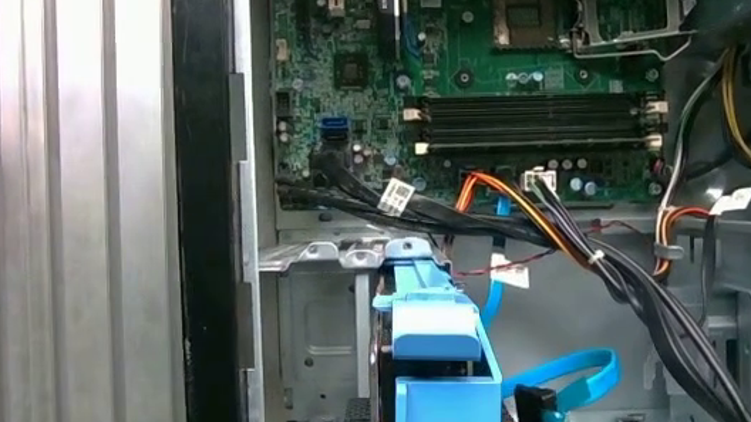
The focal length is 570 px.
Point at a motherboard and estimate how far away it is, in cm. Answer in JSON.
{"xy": [481, 16], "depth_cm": 35.3}
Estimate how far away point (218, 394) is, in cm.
20.0
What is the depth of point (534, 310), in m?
0.376
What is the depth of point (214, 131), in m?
0.199
